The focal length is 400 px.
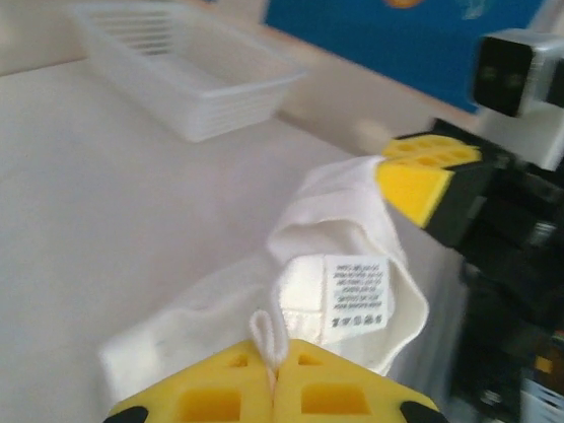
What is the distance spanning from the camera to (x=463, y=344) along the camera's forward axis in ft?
1.376

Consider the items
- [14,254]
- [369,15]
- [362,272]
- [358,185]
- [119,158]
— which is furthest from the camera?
[369,15]

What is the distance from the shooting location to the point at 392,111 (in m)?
0.699

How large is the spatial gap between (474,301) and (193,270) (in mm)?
310

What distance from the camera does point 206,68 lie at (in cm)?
78.3

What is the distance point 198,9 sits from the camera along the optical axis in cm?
76.7

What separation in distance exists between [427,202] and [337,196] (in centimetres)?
5.4

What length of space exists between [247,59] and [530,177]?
0.600 meters

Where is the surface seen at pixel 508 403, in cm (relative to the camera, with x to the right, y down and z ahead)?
(21.3, 18.1, 37.8)

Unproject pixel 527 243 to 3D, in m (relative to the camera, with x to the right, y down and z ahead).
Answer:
(0.135, 0.018, 0.222)

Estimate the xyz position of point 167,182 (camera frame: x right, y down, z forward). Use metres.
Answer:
(-0.146, -0.038, 0.506)

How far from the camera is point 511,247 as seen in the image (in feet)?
0.752

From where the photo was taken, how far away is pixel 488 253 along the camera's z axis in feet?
0.778

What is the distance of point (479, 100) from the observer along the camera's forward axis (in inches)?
9.88

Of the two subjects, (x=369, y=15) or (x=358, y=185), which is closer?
(x=358, y=185)

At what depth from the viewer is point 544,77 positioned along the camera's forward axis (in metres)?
0.215

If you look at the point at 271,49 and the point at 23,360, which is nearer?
the point at 23,360

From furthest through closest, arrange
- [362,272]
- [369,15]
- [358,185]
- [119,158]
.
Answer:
[369,15] → [119,158] → [358,185] → [362,272]

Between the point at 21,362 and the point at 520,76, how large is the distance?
38.8 centimetres

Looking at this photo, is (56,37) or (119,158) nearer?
(119,158)

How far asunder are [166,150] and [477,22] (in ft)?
1.587

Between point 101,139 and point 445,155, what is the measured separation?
46.9 cm

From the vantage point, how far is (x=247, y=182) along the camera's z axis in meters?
0.550
